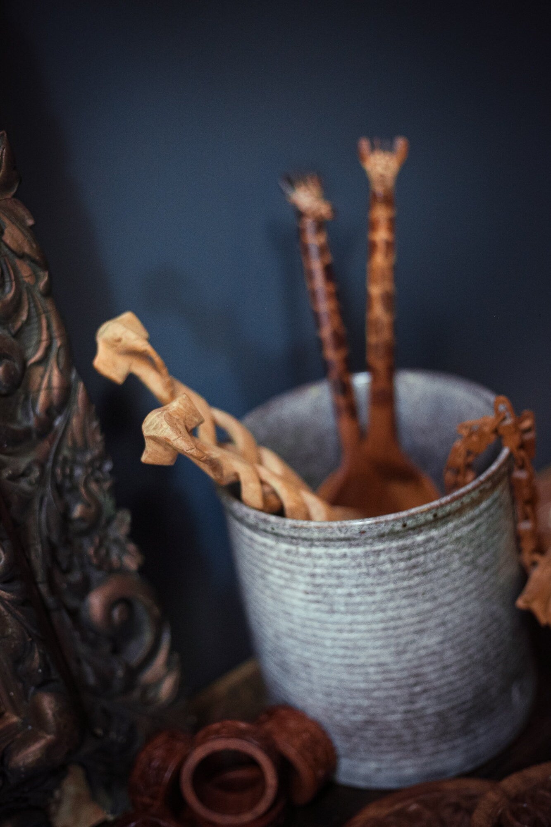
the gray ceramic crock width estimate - 5in.
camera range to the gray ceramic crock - 19in.
